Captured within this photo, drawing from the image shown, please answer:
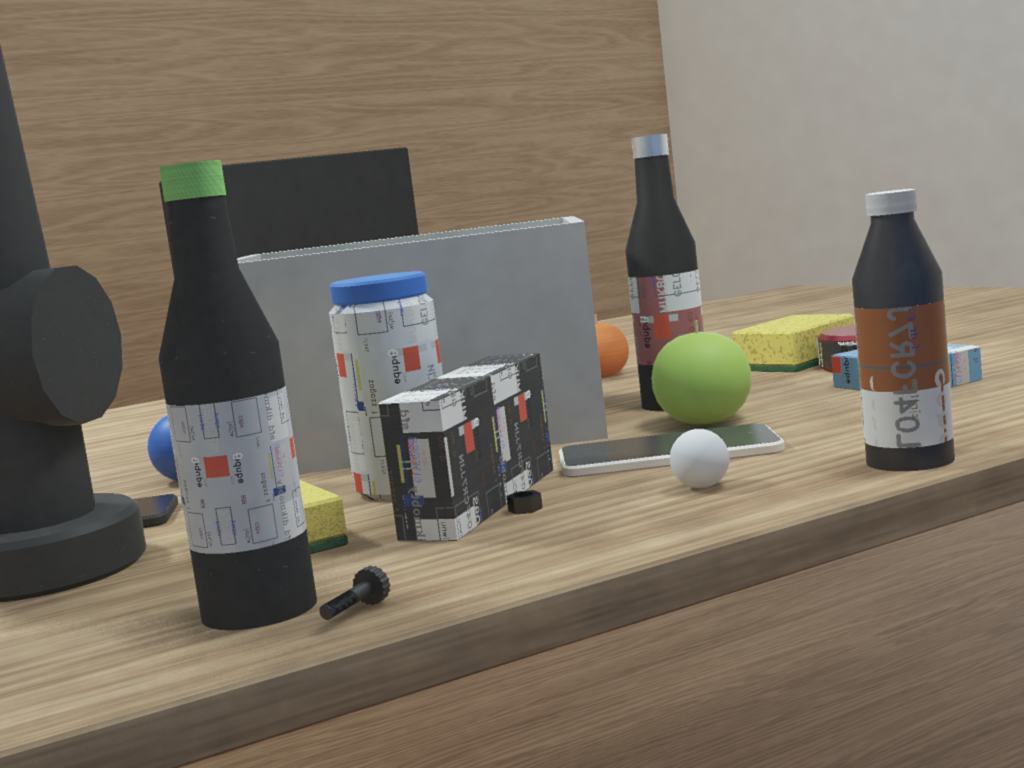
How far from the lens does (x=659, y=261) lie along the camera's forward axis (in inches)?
41.12

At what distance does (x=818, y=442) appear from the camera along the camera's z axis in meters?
0.881

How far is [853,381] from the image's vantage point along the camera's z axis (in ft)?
3.467

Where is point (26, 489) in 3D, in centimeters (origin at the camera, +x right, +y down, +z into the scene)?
(-28.7, 6.2, 74.2)

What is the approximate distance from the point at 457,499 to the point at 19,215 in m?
0.305

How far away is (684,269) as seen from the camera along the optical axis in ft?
3.443

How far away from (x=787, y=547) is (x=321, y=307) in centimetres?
43.2

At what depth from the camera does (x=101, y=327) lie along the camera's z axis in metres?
0.777

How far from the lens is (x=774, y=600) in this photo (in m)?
2.524

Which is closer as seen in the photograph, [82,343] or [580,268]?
[82,343]

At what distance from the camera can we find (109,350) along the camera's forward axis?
0.783 m

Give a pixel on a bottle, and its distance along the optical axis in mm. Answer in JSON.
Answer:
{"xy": [229, 420], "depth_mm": 610}

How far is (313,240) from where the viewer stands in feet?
9.477

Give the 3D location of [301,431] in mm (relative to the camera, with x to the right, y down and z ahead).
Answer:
(-165, 37, 983)

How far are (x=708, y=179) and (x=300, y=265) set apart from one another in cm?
481.7

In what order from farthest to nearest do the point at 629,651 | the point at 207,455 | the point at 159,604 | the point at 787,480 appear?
the point at 629,651
the point at 787,480
the point at 159,604
the point at 207,455

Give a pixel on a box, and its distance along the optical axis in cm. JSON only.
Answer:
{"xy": [465, 445], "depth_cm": 75.7}

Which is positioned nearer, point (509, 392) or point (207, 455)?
point (207, 455)

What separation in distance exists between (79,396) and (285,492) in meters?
0.192
